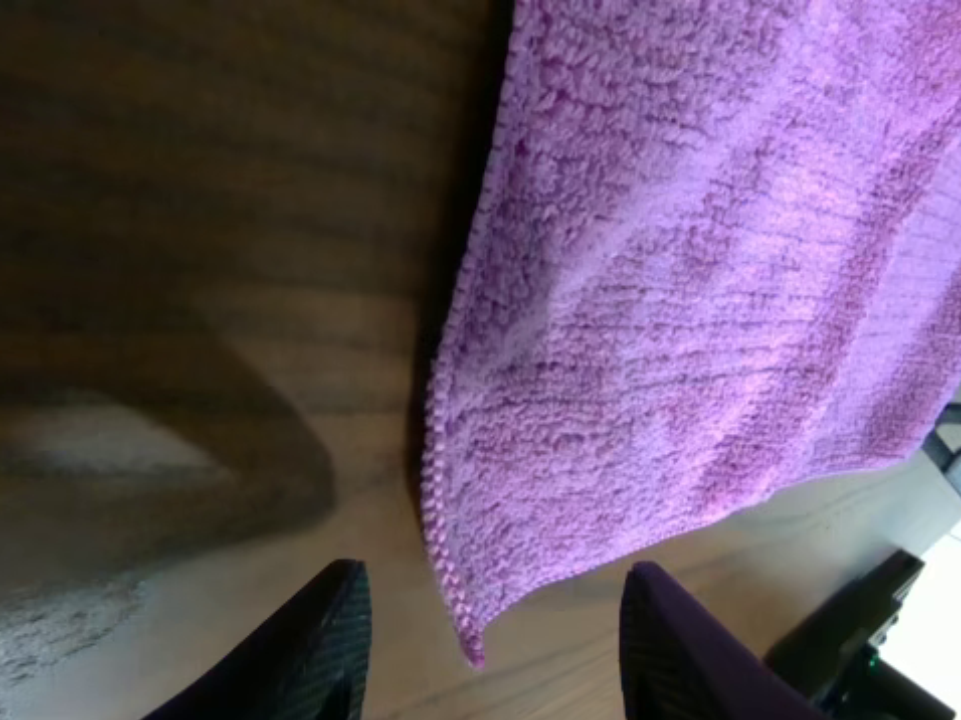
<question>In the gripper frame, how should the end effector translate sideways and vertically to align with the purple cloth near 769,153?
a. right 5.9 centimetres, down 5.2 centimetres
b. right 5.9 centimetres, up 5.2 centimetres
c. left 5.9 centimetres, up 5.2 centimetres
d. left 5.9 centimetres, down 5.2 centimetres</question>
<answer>b. right 5.9 centimetres, up 5.2 centimetres</answer>
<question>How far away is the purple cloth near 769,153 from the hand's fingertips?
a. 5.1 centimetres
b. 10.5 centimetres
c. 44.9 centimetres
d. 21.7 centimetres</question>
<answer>b. 10.5 centimetres</answer>
